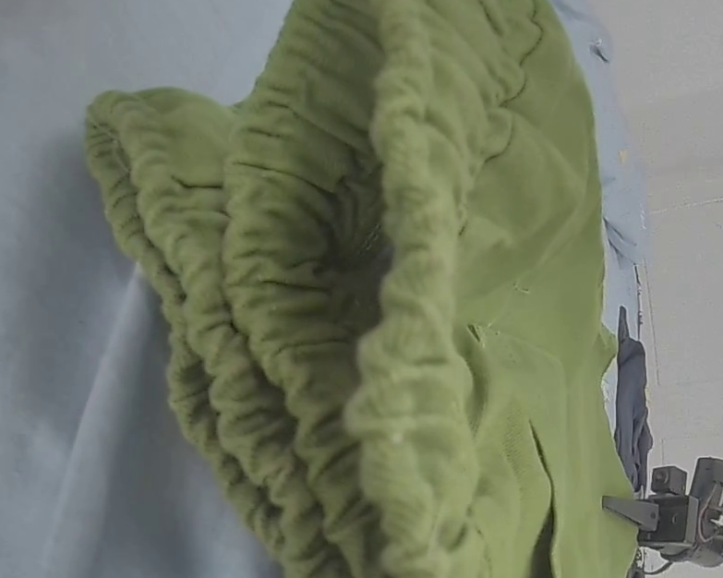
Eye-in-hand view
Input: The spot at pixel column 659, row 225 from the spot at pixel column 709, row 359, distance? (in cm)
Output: Close to 43.8 centimetres.
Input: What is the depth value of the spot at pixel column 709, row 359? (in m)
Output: Around 0.957 metres.
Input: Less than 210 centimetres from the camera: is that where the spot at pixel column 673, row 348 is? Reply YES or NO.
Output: YES.
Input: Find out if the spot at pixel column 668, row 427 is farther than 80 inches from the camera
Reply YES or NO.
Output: NO.
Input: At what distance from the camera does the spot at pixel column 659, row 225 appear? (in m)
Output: Close to 1.219 metres.
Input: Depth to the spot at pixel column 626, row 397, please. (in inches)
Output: The spot at pixel column 626, row 397 sits about 24.9 inches away.
